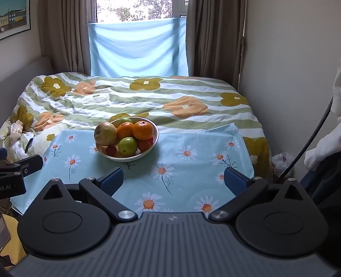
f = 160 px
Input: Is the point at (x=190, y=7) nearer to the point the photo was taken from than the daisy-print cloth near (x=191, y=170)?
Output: no
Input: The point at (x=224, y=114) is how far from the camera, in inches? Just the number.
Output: 36.5
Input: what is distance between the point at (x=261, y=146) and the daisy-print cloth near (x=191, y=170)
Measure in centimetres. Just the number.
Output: 47.6
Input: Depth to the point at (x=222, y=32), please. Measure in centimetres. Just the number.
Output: 125.2
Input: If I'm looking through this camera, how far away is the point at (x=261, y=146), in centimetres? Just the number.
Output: 69.5
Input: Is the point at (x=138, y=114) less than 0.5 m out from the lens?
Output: no
